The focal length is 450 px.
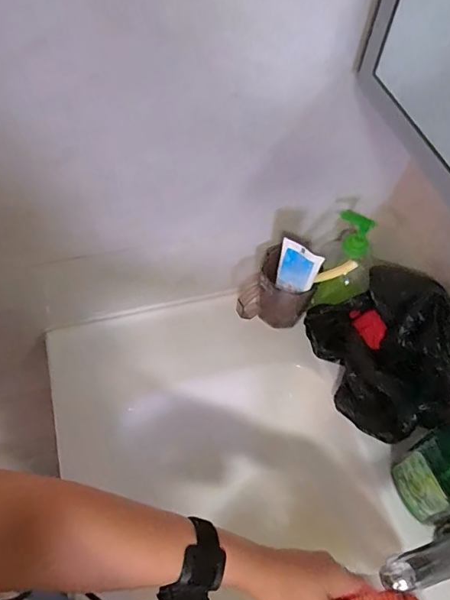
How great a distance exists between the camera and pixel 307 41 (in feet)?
1.344

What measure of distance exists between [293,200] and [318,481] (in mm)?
383

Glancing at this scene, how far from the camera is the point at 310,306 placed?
643mm

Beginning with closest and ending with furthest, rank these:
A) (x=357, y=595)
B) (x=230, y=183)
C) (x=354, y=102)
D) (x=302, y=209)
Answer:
(x=357, y=595) → (x=354, y=102) → (x=230, y=183) → (x=302, y=209)

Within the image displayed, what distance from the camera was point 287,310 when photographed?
0.599 meters

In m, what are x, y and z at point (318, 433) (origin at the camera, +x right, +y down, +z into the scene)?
(0.131, 0.187, 0.614)

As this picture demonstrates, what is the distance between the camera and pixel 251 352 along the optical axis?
2.051 ft

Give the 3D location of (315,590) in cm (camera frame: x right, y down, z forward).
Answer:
(7.8, 25.0, 37.0)

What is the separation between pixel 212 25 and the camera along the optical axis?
1.220ft

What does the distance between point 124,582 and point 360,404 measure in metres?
0.343

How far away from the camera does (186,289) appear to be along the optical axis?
0.627 meters

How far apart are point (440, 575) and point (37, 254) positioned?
503 millimetres

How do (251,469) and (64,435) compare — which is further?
(251,469)

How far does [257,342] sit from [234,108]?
30.7cm

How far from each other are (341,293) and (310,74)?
29.8cm

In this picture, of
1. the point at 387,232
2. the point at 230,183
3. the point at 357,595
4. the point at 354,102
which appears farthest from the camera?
the point at 387,232

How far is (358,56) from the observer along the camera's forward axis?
424 mm

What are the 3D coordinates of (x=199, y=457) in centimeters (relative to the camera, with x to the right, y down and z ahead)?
(-3.5, 22.0, 61.7)

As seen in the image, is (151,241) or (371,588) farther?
(151,241)

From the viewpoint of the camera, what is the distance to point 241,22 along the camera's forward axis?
0.378 metres

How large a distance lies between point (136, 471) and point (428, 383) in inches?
15.42

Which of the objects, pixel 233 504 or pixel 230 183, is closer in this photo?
pixel 230 183

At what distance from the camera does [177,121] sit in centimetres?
44.9
